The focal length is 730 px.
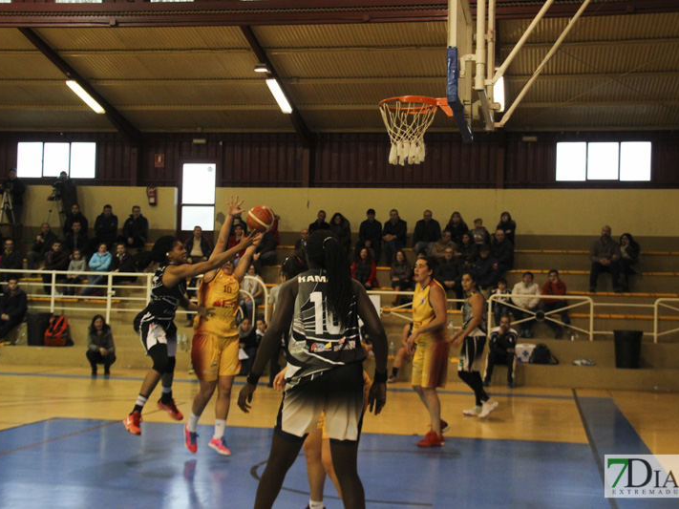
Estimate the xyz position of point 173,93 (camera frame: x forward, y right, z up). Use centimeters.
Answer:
(2012, -456, 443)

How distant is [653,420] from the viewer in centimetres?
961

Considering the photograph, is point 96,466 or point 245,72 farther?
point 245,72

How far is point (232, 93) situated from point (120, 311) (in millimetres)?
6791

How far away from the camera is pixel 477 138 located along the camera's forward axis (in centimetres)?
2102

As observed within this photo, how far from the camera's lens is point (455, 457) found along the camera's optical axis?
23.2 feet

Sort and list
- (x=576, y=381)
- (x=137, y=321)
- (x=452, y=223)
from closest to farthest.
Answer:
1. (x=137, y=321)
2. (x=576, y=381)
3. (x=452, y=223)

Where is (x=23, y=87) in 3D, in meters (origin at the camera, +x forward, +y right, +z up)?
(20.25, -8.74, 4.62)

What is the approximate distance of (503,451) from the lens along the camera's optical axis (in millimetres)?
7441

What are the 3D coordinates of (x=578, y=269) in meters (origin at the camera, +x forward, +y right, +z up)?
(18.65, 6.07, -0.39)

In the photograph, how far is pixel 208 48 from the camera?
697 inches

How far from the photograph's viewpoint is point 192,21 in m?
16.5

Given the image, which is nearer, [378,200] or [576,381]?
[576,381]

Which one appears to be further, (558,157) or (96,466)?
(558,157)

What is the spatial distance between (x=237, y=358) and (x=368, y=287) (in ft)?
31.3

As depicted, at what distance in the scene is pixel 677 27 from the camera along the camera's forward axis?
15.6 meters

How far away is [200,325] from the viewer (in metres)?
7.16

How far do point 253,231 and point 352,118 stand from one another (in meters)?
15.2

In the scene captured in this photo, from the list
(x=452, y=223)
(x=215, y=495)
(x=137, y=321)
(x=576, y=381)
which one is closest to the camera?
(x=215, y=495)

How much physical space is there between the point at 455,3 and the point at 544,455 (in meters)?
4.77

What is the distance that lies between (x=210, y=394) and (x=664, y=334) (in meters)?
10.5

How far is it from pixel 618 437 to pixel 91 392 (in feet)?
24.9

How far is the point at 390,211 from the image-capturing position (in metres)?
19.8
